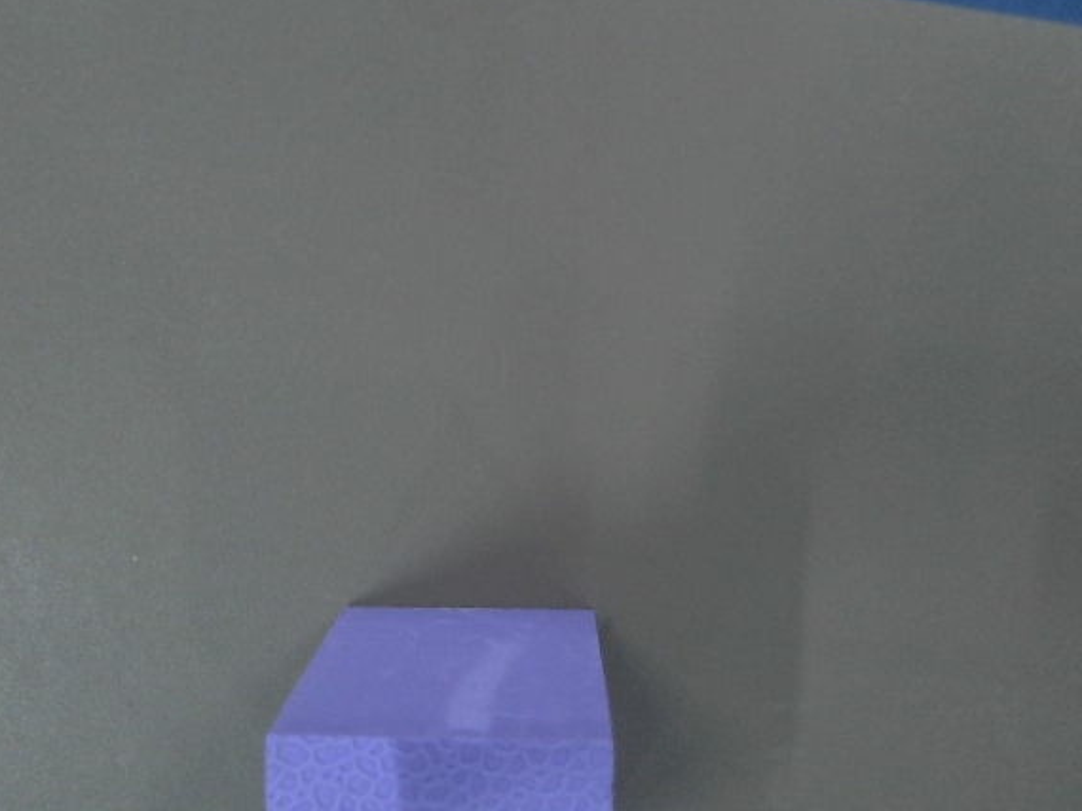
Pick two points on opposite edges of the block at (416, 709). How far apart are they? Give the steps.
Actual size ≈ 6.1 cm
Opposite edges: (283, 709), (608, 709)
Size in the image = 608 − 283 = 325 px
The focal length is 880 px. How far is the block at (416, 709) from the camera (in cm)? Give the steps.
Depth = focal length × actual size ÷ size in the image = 880 × 6.1 ÷ 325 = 16.5 cm
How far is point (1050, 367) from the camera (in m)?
0.20
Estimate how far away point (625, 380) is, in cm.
20.8
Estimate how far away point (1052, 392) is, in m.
0.20
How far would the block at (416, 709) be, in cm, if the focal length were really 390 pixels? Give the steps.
Depth = focal length × actual size ÷ size in the image = 390 × 6.1 ÷ 325 = 7.3 cm
